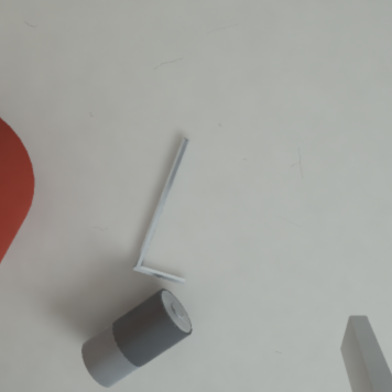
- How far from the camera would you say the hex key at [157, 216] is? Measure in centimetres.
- 26.0 centimetres.
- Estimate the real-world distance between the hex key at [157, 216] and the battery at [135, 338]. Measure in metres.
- 0.059 metres.
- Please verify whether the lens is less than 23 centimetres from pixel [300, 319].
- No.
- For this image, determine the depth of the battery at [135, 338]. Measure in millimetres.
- 260 millimetres.
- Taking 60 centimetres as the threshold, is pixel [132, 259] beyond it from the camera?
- No.
